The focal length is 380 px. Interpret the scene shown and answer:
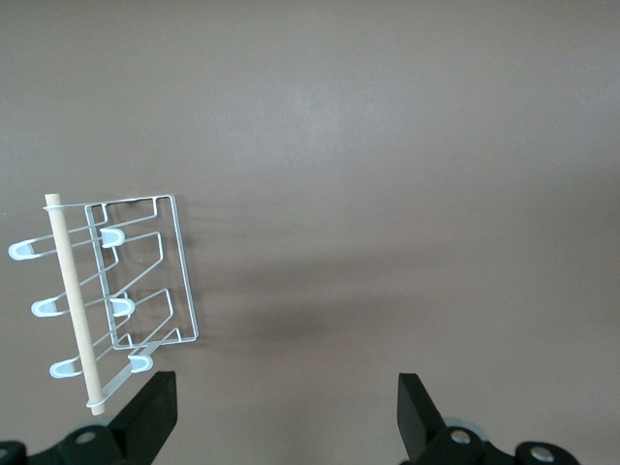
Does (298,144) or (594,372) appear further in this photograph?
(594,372)

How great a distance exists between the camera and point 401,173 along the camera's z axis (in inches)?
21.50

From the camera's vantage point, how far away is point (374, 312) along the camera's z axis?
22.86 inches

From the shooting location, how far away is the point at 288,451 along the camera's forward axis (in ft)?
2.036

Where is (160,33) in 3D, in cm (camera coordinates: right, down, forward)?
(-21.2, -28.2, 51.6)

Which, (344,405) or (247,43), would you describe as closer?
(247,43)

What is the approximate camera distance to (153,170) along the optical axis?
547 mm

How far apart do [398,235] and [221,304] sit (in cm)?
29.0

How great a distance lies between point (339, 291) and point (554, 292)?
332mm

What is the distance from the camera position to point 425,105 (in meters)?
0.530

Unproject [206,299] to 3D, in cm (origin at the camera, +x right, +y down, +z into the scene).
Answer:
(-16.4, 9.7, 57.9)

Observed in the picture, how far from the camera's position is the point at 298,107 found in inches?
20.93

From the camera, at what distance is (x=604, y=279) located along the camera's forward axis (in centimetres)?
57.1

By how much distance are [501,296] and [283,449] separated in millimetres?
430

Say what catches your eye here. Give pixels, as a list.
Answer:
- rack [146,281]

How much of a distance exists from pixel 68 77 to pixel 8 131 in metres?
0.119

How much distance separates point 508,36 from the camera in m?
0.515
